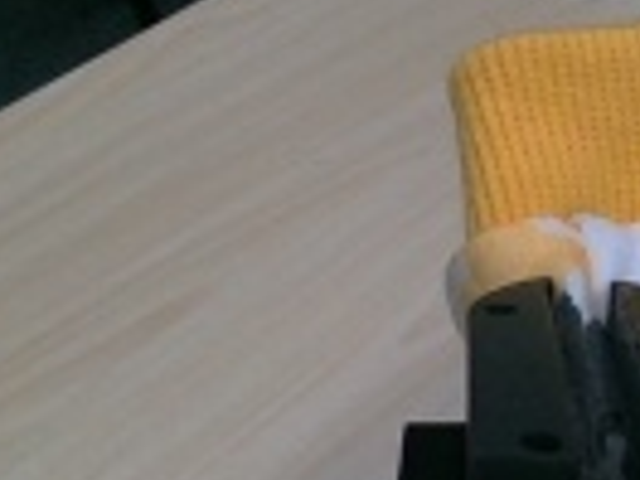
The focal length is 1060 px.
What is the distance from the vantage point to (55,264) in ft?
1.129

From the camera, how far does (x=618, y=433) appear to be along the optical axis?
0.088 metres

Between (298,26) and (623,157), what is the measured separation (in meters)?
0.303

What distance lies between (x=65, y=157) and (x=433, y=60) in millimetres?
130

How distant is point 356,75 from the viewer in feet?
1.251

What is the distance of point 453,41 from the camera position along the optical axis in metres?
0.386

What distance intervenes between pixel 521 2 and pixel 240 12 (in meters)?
0.105

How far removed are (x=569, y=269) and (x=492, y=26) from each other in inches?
11.84

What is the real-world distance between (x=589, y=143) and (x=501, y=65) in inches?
0.48

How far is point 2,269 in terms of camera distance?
0.346 m

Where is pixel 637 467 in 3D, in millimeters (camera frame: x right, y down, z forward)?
(26, 18, 82)

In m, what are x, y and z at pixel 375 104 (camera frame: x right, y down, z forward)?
(0.021, -0.046, 0.371)

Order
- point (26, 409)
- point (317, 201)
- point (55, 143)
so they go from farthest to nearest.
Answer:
point (55, 143), point (317, 201), point (26, 409)

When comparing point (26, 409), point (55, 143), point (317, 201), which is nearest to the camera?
point (26, 409)

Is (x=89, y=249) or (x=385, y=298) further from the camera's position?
(x=89, y=249)

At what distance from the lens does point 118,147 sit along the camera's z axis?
37.3 cm

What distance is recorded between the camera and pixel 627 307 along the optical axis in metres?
0.094

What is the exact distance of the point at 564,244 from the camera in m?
0.102

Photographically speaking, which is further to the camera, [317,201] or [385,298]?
[317,201]

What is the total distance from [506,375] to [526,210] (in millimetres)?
29

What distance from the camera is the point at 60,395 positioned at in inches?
12.29

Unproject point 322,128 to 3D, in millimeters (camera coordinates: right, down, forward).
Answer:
(2, -37, 367)
